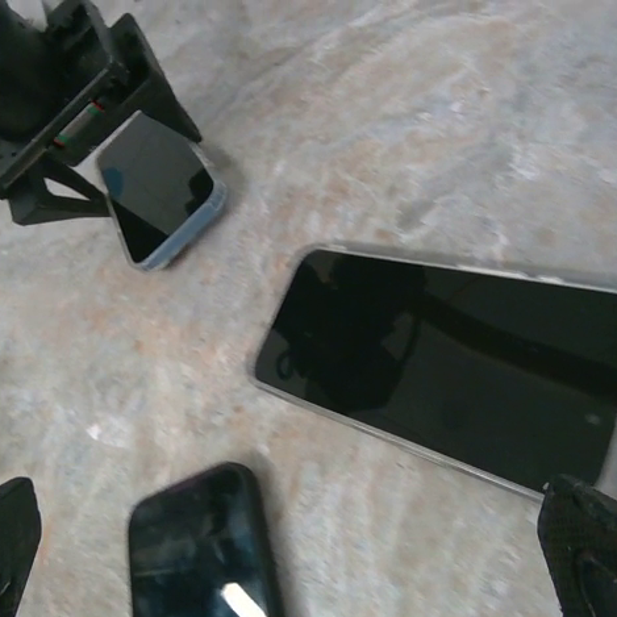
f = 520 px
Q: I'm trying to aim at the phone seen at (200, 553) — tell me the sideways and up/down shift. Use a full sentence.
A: Before approaching the phone seen at (200, 553), the arm must first move 1.5 in to the left and 4.5 in down.
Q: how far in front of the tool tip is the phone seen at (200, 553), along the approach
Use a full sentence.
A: Projected onto the approach axis, the distance from the fingertips to the phone seen at (200, 553) comes to 3.2 in.
